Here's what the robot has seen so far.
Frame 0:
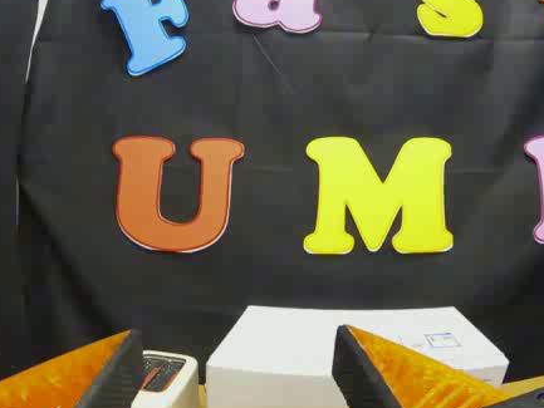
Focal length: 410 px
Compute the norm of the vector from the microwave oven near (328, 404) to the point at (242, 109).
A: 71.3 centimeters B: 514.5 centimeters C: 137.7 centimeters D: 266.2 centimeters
A: 71.3 centimeters
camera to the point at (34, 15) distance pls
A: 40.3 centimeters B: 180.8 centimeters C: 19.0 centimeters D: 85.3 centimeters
D: 85.3 centimeters
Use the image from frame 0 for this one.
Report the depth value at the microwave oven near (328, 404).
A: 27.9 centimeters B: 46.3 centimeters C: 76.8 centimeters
B: 46.3 centimeters
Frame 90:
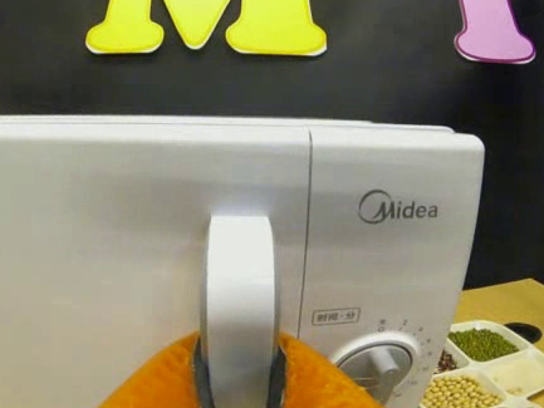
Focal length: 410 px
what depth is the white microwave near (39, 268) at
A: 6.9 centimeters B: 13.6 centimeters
B: 13.6 centimeters
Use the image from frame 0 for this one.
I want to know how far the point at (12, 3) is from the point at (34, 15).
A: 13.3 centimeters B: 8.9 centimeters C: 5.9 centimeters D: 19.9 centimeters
B: 8.9 centimeters
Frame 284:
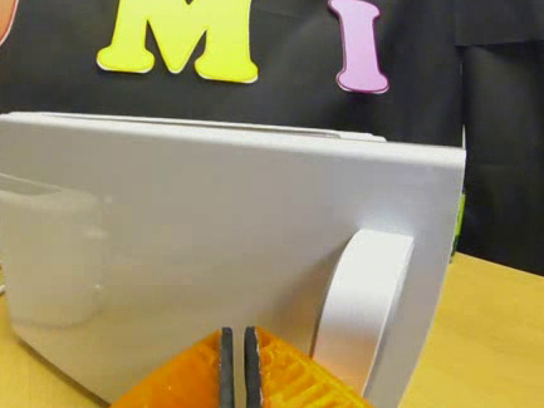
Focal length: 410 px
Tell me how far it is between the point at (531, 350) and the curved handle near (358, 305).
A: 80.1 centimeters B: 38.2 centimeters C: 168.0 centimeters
B: 38.2 centimeters
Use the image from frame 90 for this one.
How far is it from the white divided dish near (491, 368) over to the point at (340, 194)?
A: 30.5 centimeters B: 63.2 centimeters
A: 30.5 centimeters
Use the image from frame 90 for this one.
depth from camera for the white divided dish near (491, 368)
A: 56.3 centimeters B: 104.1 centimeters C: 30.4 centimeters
C: 30.4 centimeters
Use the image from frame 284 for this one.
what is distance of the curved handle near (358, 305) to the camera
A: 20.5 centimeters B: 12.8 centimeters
B: 12.8 centimeters
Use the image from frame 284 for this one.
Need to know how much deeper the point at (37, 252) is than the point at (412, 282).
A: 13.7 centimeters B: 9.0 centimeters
B: 9.0 centimeters
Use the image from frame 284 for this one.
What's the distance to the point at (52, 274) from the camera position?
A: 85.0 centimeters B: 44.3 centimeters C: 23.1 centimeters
C: 23.1 centimeters
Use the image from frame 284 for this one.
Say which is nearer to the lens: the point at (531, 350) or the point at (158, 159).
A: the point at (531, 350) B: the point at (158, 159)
B: the point at (158, 159)
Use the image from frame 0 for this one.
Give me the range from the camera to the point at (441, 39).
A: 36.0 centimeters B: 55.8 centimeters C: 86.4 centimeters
C: 86.4 centimeters
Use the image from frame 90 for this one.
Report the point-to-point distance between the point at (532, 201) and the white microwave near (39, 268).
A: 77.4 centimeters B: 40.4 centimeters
A: 77.4 centimeters
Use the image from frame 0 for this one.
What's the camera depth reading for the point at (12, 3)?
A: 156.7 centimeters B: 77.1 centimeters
B: 77.1 centimeters
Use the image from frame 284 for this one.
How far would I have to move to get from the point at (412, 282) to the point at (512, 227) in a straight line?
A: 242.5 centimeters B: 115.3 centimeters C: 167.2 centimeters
B: 115.3 centimeters
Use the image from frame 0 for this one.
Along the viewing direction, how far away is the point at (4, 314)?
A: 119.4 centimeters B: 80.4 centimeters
B: 80.4 centimeters
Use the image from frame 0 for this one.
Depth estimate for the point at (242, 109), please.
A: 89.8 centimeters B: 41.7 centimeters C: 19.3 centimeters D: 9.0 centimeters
A: 89.8 centimeters
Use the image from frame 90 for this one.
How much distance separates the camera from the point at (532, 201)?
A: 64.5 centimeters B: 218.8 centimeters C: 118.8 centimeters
A: 64.5 centimeters
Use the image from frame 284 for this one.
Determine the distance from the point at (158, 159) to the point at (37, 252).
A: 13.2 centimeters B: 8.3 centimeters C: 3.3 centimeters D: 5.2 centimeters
A: 13.2 centimeters
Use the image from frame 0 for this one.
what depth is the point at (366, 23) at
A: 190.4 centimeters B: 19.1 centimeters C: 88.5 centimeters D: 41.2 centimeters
C: 88.5 centimeters
